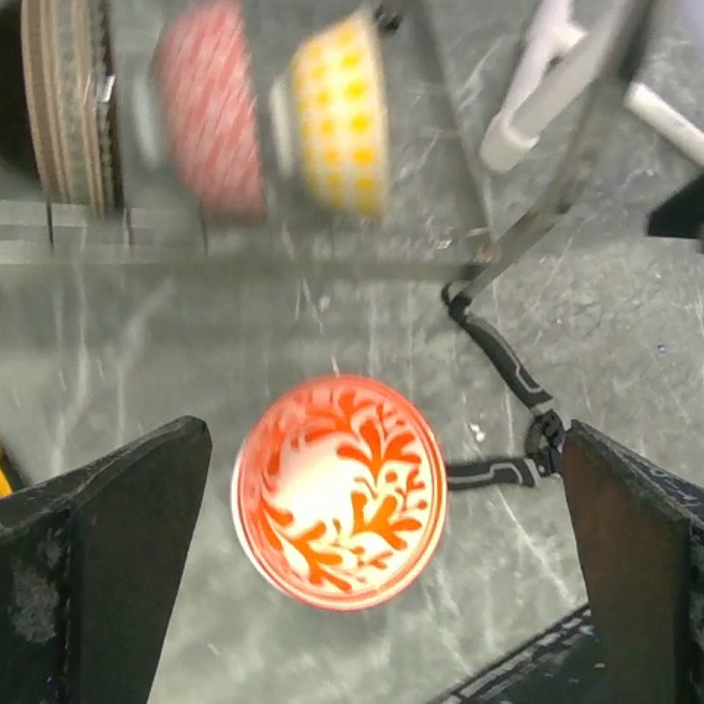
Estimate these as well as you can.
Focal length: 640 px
Q1. How far does the camera sit from the red-patterned bowl at <201, 52>? No need to be exact.
A1. approx. 29 cm

Q2. Relative to my fingertips, how far to the side is the red-patterned bowl at <201, 52>? No need to be exact.
A2. left 9 cm

